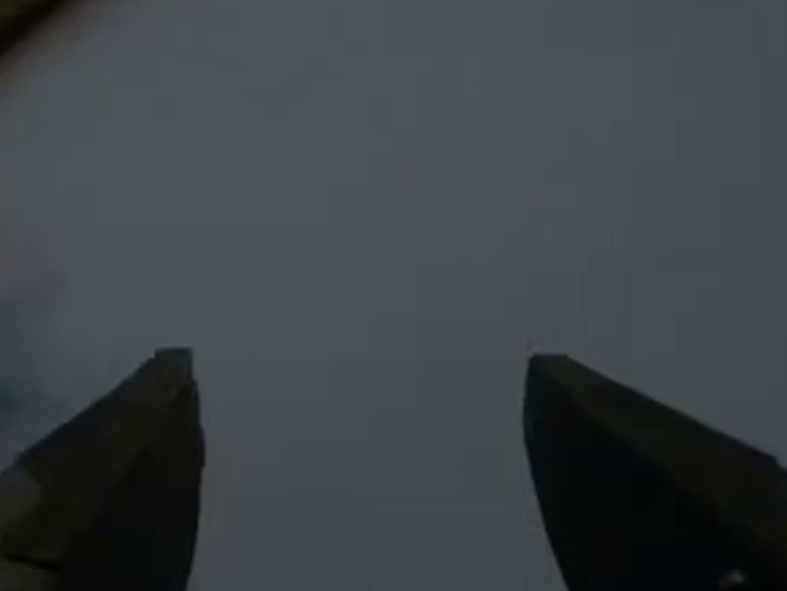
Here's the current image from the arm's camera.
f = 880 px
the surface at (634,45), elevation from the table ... 0 inches
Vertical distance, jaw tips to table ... 6 inches
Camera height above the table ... 10 inches
